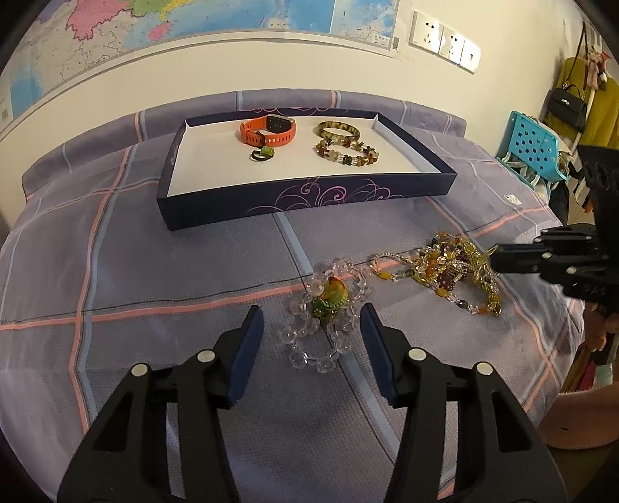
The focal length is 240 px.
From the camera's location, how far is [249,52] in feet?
0.883

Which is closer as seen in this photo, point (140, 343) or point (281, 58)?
point (140, 343)

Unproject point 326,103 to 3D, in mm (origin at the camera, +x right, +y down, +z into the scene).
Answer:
(26, -256, 361)

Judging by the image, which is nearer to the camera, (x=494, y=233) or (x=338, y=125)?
(x=494, y=233)

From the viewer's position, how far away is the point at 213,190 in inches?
5.99

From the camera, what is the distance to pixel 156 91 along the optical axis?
0.832 ft

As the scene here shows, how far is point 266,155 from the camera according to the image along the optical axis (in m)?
0.240

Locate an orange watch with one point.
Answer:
[269, 132]

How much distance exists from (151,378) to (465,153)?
0.520 m

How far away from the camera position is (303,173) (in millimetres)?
229

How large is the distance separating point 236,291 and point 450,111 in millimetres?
658

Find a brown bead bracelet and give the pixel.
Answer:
(348, 153)

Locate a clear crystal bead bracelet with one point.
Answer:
(323, 321)

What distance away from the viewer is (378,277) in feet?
0.519

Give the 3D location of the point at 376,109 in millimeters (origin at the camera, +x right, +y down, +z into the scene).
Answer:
(127, -275, 397)

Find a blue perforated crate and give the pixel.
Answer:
(536, 145)

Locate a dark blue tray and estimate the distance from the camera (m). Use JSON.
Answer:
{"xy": [306, 199], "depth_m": 0.189}

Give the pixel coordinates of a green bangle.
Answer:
(337,130)

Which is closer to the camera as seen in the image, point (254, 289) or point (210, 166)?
point (254, 289)

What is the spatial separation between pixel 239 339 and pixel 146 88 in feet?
1.316

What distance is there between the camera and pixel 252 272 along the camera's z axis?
5.90 inches

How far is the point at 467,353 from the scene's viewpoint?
0.403 feet

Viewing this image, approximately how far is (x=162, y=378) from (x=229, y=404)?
28mm
